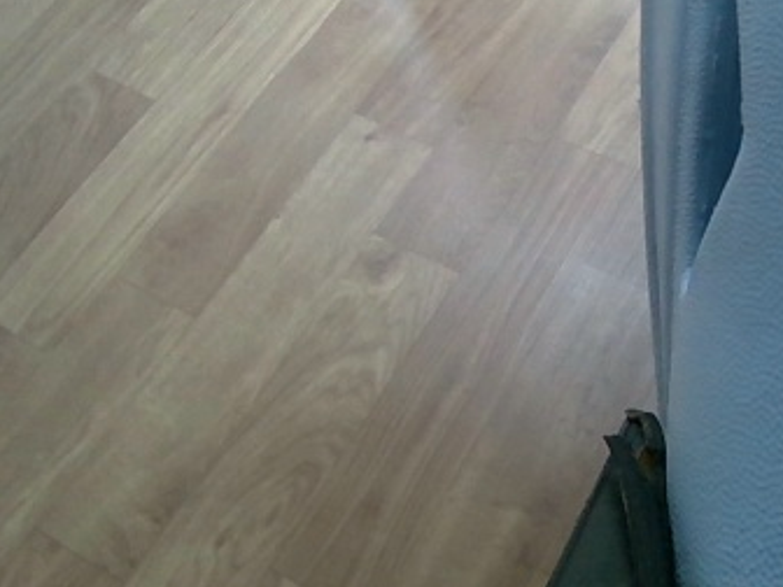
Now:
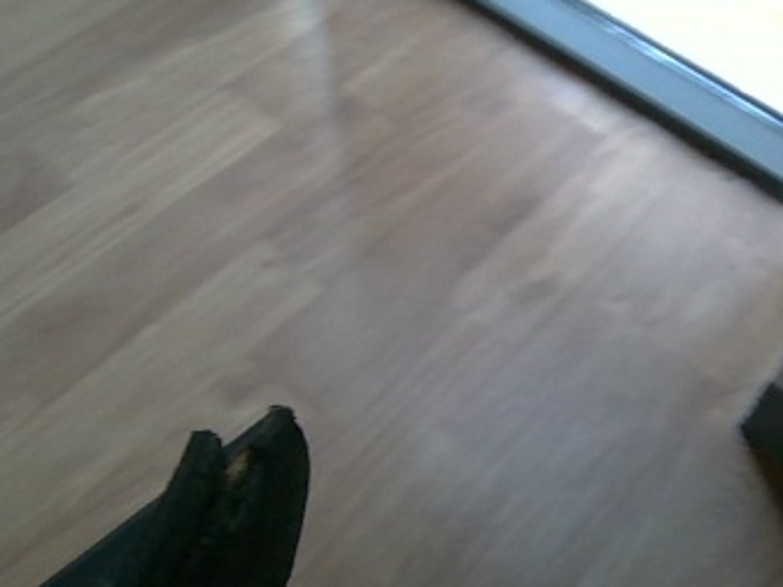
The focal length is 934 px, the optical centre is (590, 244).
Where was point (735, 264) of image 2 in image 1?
out of view
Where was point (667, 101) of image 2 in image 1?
out of view
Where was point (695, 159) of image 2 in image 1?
out of view
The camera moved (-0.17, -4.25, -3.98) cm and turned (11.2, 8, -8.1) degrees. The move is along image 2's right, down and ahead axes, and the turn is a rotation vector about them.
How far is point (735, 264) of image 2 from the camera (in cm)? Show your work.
Match in image 1: out of view, so can't triangulate
Depth ≈ 106.5 cm
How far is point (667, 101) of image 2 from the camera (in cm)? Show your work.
Match in image 1: out of view, so can't triangulate
Depth ≈ 118.2 cm
